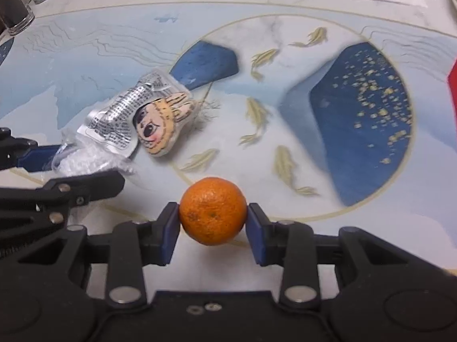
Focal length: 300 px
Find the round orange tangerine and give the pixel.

[213, 210]

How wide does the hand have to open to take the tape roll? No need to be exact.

No tape roll in view

